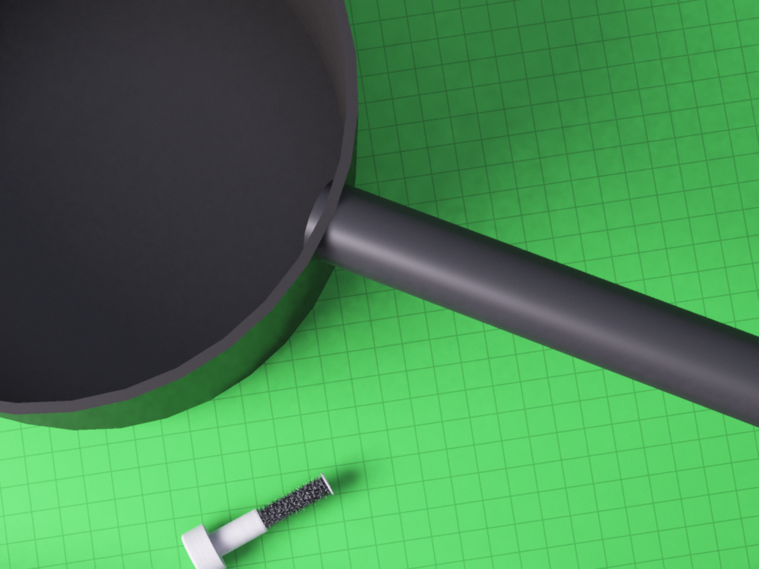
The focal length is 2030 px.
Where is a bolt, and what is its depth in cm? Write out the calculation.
Position in the image: (248, 525)
Edges: (190, 557), (330, 487)
Size in the image = √((330 − 190)² + (557 − 487)²) = 157 px
Physical size ≈ 4.6 cm
Distance = focal length × physical size / size in the image = 2030 × 4.6 / 157 = 59.5 cm
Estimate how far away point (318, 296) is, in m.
0.623
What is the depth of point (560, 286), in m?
0.520
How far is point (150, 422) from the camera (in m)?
0.621
